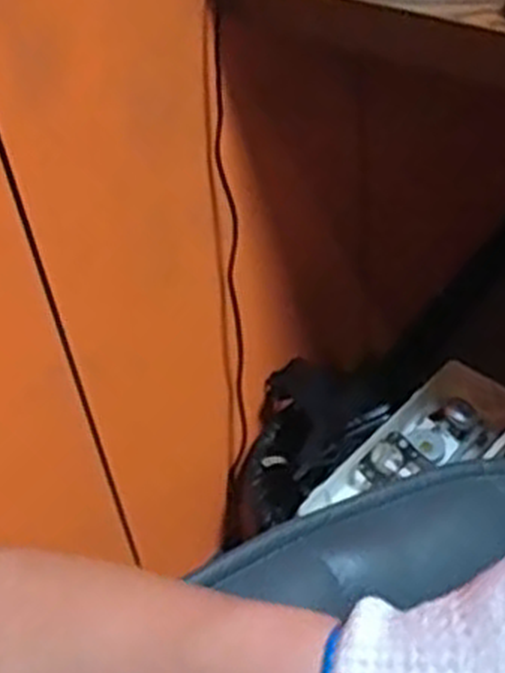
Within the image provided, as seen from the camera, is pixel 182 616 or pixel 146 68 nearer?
pixel 182 616

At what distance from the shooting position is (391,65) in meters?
0.899

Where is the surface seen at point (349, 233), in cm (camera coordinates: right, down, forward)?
(10.5, -11.1, 101.1)

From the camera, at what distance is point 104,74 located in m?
0.643

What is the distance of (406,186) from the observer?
1.034 meters

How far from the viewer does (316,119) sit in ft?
2.787

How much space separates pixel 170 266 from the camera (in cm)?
77.1

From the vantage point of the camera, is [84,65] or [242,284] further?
[242,284]

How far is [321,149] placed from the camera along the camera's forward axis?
2.897 feet

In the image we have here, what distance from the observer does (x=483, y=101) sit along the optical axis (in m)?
1.038

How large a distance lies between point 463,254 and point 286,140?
45.9 cm

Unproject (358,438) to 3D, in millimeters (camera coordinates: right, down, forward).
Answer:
(108, 103, 955)

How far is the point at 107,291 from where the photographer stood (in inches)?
28.62

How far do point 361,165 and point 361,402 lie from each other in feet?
0.794

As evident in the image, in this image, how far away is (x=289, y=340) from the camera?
3.366ft

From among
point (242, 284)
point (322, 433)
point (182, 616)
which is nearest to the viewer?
point (182, 616)

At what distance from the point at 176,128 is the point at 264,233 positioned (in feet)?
0.602

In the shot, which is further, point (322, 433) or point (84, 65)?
point (322, 433)

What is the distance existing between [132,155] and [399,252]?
489mm

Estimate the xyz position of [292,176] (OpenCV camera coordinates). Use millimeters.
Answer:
(37, -148, 869)

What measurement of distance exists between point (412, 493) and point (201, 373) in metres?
0.350

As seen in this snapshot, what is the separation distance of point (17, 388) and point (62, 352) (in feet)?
0.139

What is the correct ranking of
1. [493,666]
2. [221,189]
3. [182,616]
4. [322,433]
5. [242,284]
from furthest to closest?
[322,433] → [242,284] → [221,189] → [182,616] → [493,666]
